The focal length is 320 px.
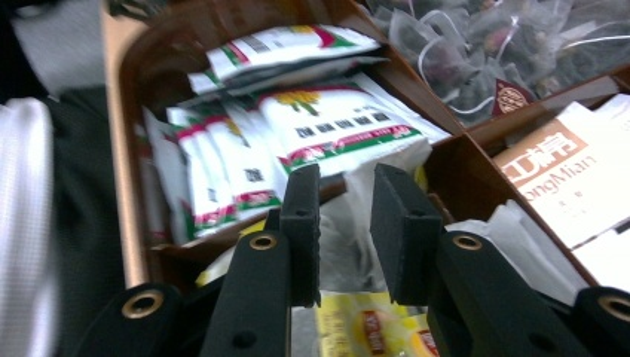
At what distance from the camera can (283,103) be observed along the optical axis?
0.493 ft

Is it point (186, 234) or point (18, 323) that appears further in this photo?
point (18, 323)

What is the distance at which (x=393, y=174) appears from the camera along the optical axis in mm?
91

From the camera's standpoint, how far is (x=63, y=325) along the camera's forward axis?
0.181 meters

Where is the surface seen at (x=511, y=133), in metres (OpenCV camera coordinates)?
(0.091, -0.021, 0.148)

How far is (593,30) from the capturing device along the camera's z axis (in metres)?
0.159

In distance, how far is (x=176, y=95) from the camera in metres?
0.182

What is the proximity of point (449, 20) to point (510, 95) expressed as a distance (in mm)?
55

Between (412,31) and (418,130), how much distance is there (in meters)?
0.062

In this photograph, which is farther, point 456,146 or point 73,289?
point 73,289

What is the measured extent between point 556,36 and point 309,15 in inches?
5.20

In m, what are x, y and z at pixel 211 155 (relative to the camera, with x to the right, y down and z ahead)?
(-0.048, -0.011, 0.150)

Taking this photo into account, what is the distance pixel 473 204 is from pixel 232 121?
0.116m

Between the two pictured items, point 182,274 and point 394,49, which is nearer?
point 182,274

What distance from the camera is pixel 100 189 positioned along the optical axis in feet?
0.722

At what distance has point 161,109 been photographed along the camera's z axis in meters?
0.172

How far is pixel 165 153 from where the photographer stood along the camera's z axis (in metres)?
0.155
